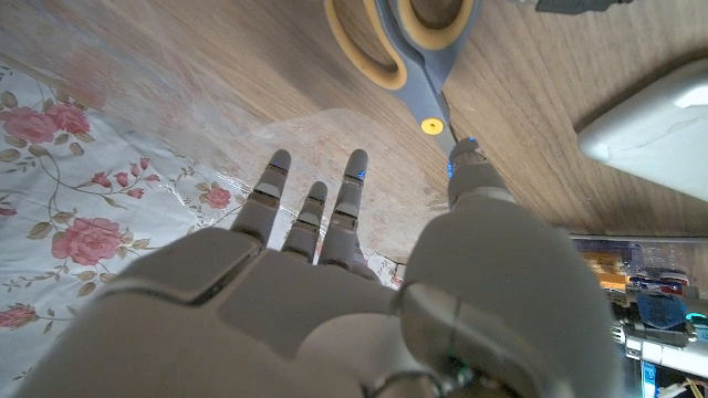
- Give the 3D distance separating the spot at (561, 82) and the scissors at (415, 55). No need to be exact.
- Roughly 0.09 meters.
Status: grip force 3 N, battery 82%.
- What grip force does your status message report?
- 3 N
- Camera distance of the spot at (405, 181)? No need to be exact.
- Roughly 0.31 meters.
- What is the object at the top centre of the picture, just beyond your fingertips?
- It is a pair of scissors with grey and yellow handles.
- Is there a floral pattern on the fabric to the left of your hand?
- Yes, it has flowers.
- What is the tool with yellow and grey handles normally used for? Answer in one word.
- Cutting
